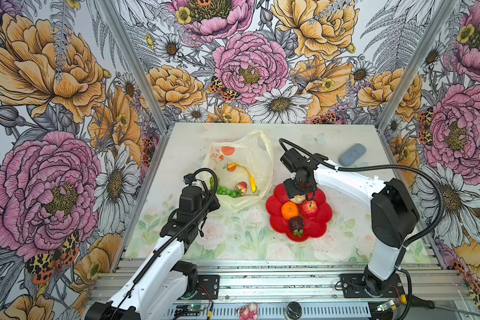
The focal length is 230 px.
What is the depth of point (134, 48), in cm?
93.9
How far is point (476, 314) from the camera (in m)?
0.712
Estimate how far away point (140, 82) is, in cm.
102.1
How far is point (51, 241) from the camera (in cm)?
60.7
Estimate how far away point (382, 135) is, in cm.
126.6
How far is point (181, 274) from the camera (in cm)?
64.0
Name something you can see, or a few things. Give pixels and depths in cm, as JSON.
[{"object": "pink white small object", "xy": [250, 312], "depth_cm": 68.6}, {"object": "black round knob", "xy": [294, 310], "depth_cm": 62.8}, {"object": "grey-blue oval case", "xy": [348, 157], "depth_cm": 106.9}, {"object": "black screwdriver", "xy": [422, 302], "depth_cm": 70.7}]
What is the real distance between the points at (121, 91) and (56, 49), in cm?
29.4
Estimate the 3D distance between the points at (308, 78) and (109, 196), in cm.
95.0
